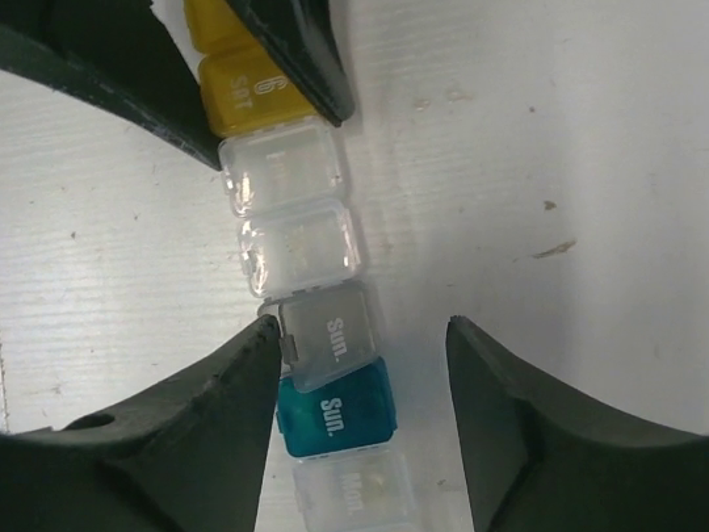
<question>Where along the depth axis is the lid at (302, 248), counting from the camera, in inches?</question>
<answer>7.0 inches</answer>
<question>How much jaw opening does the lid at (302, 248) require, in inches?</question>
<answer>1.1 inches</answer>
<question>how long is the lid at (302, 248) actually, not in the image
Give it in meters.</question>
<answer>0.043 meters</answer>
